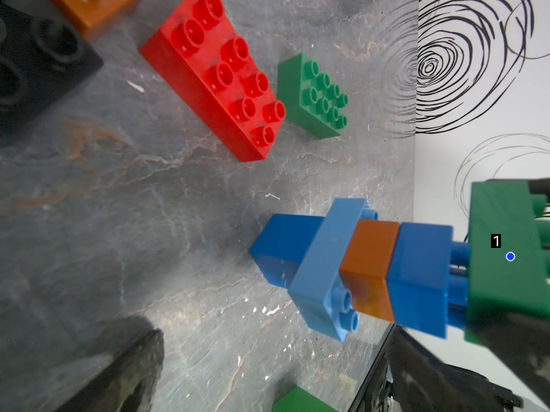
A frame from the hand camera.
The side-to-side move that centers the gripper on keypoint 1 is 8.4 cm to the right.
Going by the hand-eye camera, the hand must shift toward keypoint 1 up.
